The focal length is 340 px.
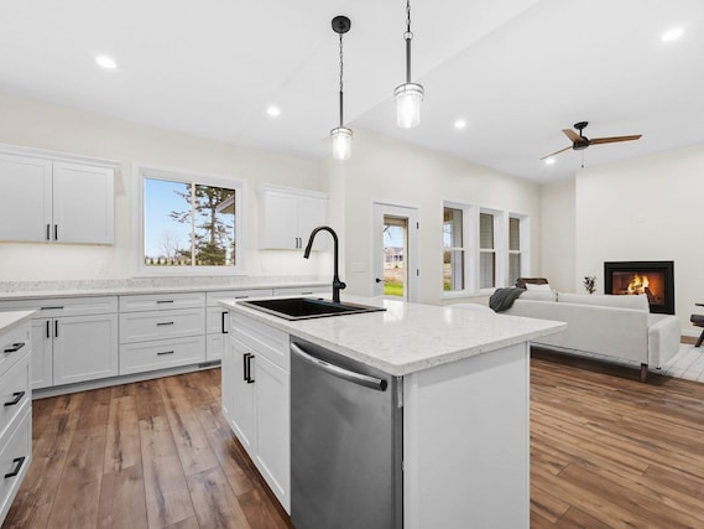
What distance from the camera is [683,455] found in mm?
2009

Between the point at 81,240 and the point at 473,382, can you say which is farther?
the point at 81,240

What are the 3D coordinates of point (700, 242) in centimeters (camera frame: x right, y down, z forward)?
(539, -35, 521)

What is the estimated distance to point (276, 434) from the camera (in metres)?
1.53

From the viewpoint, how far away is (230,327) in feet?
7.15

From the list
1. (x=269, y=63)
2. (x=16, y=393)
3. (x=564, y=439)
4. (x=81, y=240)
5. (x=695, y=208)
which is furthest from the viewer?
(x=695, y=208)

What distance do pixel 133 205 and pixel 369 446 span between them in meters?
3.95

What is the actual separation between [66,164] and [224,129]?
1605 mm

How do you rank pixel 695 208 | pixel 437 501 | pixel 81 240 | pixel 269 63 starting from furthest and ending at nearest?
pixel 695 208 > pixel 81 240 > pixel 269 63 > pixel 437 501

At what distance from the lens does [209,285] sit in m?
4.15

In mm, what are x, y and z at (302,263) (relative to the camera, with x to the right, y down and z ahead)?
(-747, -20, 5053)

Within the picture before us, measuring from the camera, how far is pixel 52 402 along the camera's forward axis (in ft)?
9.46

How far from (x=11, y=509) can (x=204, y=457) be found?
852 millimetres

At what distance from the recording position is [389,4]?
2.13 metres

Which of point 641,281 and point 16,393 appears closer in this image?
point 16,393

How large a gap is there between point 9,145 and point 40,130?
47cm

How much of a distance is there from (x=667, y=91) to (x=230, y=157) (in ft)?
16.5

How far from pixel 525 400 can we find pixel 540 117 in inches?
159

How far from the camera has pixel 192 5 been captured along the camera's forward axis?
7.07 feet

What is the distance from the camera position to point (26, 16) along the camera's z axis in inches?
88.0

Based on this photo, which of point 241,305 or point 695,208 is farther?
point 695,208

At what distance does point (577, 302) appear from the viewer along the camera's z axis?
3.72 m

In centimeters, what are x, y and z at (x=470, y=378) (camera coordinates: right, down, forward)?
(38, 37, 109)
